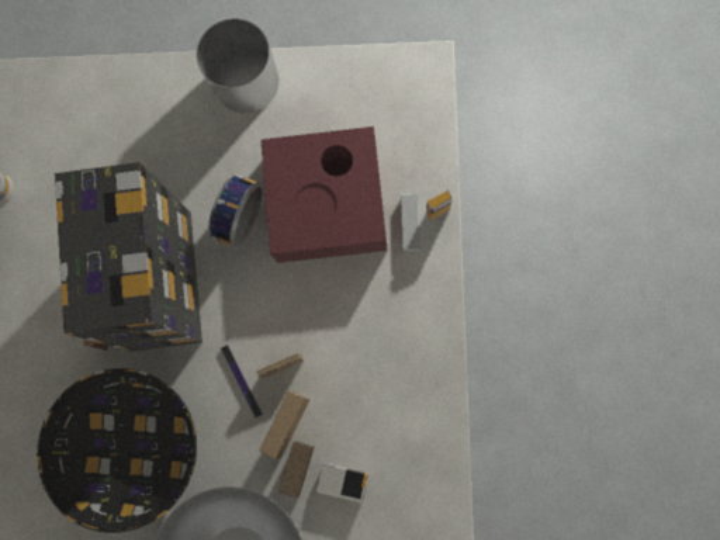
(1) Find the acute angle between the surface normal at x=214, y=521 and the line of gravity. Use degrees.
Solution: 37
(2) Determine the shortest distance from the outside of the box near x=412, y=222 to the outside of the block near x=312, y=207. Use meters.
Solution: 0.02
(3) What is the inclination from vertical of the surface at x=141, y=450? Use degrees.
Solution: 90
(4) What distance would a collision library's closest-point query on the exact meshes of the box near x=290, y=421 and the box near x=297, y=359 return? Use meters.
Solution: 0.03
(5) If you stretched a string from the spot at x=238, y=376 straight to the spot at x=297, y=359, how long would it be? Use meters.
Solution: 0.09
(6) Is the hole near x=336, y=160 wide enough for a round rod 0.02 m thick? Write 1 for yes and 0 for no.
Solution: 1
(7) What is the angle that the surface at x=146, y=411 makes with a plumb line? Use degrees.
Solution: 64
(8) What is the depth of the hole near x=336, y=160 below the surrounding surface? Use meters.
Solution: 0.05
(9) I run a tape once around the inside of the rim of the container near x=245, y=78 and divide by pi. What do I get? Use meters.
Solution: 0.09
